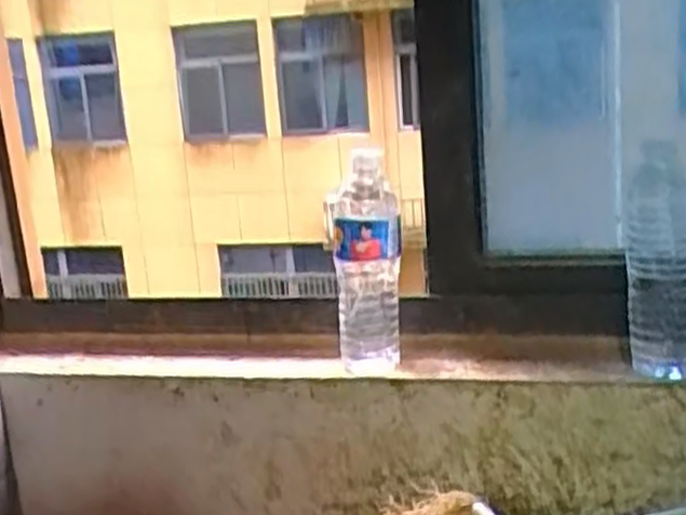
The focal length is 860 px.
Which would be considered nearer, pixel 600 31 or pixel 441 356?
pixel 441 356

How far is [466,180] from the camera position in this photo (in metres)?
0.920

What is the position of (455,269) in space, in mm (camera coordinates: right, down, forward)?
(137, 15, 1048)

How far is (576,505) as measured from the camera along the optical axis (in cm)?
84.7

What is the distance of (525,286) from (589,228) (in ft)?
1.920

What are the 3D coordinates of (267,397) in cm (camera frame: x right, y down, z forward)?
(-7.7, 14.3, 88.8)

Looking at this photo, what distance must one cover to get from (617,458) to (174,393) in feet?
1.502

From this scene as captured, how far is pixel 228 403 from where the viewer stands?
909 millimetres

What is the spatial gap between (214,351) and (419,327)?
0.796 ft

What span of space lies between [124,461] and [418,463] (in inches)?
13.61

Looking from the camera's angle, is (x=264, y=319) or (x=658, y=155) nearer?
(x=658, y=155)

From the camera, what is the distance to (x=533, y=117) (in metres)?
1.063

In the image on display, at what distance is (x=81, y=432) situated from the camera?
38.80 inches

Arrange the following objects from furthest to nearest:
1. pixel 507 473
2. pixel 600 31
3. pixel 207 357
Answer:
pixel 600 31 > pixel 207 357 > pixel 507 473

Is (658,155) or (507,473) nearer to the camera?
(658,155)

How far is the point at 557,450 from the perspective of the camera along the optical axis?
2.700 ft

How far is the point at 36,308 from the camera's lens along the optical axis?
1.040 m

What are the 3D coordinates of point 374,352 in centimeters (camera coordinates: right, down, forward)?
(3.2, 9.6, 87.6)

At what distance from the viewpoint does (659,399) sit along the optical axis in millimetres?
789

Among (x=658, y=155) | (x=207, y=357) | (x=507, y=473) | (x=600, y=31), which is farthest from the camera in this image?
(x=600, y=31)

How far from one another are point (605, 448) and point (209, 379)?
40.9 cm

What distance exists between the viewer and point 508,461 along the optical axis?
0.845 m

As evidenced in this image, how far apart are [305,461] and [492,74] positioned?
1.475 ft
